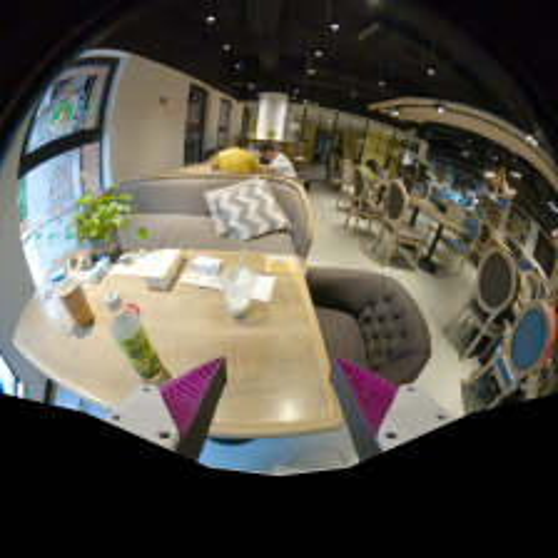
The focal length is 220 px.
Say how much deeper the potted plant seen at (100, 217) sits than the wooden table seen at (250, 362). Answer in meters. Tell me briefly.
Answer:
Depth difference is 0.094 meters.
